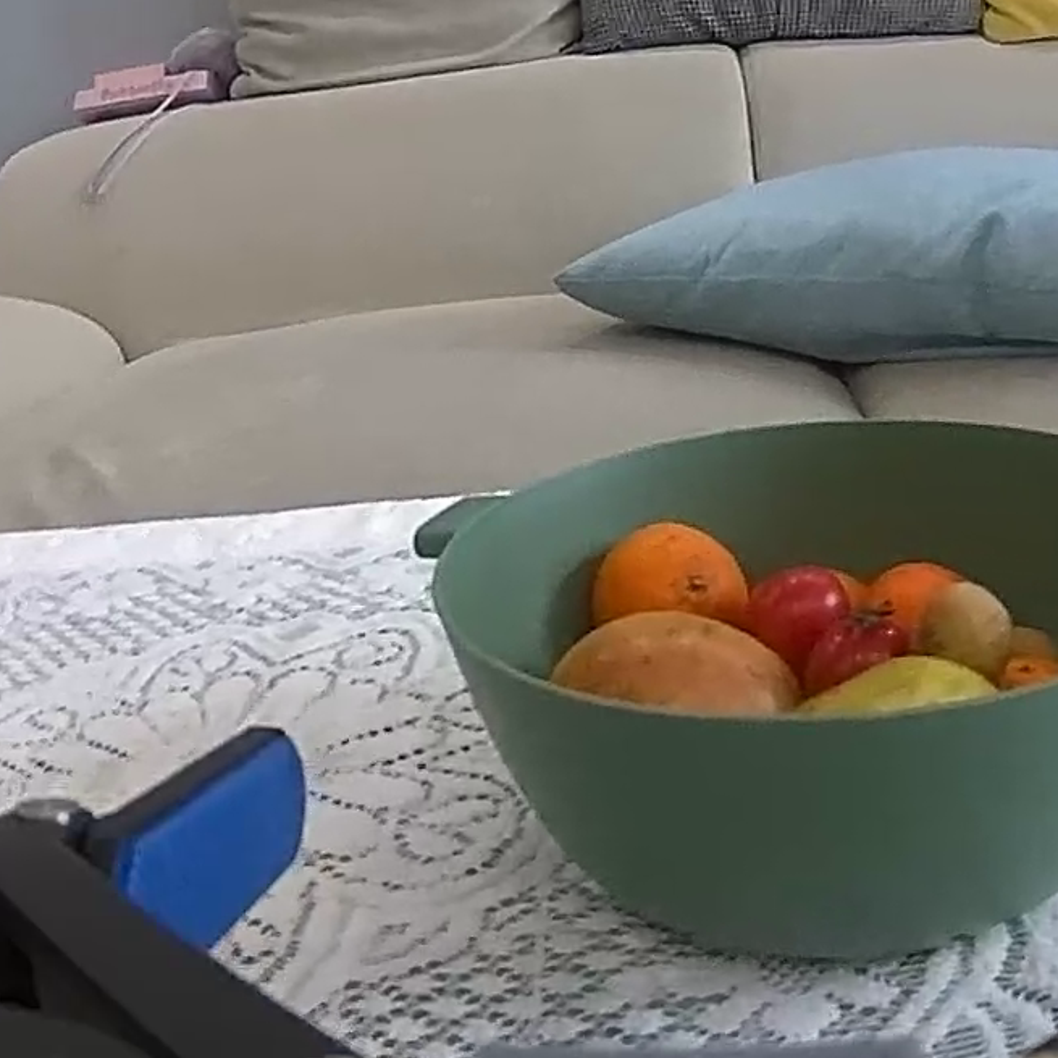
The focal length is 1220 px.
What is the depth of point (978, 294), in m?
0.786
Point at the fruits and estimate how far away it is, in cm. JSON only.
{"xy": [797, 637], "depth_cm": 32.5}
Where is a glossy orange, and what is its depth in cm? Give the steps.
Pixel: (669, 574)
Edges: (595, 576), (742, 570)
Size in pixels = √((742 - 595)² + (576 - 570)²) = 147 px
Actual size ≈ 4.3 cm
Depth = focal length · actual size / size in pixels = 1220 · 4.3 / 147 = 35.7 cm
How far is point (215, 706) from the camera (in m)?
0.407
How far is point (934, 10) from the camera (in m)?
1.379
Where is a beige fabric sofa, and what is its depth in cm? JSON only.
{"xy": [388, 367], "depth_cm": 89.7}
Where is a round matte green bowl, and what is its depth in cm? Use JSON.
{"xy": [842, 819], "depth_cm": 21.9}
